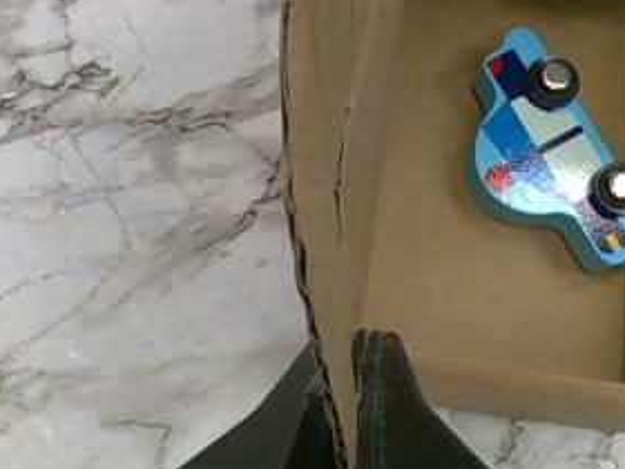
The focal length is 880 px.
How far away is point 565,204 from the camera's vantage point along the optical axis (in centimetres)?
25.7

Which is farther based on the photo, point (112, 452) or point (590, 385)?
point (112, 452)

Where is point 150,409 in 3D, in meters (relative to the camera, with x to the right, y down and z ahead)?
(-0.044, 0.048, 0.243)

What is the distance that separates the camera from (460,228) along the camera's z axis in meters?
0.27

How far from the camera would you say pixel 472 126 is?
0.28 meters

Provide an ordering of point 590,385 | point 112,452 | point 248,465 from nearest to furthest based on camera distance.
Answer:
point 248,465 < point 590,385 < point 112,452

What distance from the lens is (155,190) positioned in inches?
10.24

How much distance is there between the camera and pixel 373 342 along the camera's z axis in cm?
13.7

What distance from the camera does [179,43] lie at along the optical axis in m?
0.27

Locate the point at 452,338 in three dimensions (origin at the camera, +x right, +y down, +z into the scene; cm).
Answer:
(4.2, 3.1, 25.7)

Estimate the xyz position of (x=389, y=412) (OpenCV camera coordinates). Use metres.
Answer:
(0.009, 0.021, 0.103)

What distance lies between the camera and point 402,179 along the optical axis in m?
0.27

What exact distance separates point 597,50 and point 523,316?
98mm

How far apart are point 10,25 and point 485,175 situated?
147 mm

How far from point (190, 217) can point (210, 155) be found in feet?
0.07

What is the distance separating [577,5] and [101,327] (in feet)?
0.62

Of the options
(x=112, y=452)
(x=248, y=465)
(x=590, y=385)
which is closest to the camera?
(x=248, y=465)

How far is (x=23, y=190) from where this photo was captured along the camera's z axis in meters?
0.25

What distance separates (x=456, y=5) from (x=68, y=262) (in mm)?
147

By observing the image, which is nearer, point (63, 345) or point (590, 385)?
point (590, 385)

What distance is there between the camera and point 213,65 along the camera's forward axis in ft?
0.90

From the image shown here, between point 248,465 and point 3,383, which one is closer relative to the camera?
point 248,465

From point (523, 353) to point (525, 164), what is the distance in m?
0.06
